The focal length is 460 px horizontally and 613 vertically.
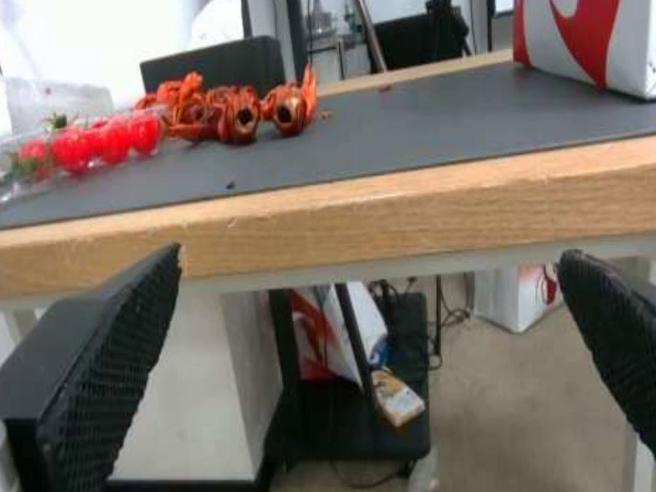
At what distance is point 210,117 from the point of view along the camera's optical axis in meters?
0.43

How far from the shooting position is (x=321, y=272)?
0.21 meters

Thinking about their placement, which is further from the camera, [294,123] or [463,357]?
[463,357]

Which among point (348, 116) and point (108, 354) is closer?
point (108, 354)

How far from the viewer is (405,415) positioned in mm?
1173

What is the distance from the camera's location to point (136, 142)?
1.313 feet

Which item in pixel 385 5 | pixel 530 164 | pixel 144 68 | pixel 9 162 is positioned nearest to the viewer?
pixel 530 164

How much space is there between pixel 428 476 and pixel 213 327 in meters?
0.58

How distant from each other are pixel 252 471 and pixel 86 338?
1168mm

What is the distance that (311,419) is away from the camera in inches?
49.00

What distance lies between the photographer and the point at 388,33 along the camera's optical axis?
272.4 cm

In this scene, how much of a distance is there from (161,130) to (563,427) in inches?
45.52

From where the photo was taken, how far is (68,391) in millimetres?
74

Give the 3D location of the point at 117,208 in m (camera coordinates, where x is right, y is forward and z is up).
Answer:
(-0.119, 0.260, 0.016)

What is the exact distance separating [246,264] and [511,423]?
1180 mm

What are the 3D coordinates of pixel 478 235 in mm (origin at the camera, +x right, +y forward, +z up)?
(62, 187, 3)

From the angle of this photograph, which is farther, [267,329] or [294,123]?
[267,329]

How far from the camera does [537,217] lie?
7.05 inches

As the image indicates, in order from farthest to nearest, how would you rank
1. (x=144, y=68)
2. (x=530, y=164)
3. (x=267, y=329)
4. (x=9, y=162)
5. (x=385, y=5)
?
(x=385, y=5), (x=267, y=329), (x=144, y=68), (x=9, y=162), (x=530, y=164)

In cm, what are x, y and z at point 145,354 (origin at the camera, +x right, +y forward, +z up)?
(-4.0, 10.1, -1.8)

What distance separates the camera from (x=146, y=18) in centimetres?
87.8

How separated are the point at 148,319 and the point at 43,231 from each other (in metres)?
0.19

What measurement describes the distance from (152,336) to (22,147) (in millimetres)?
335
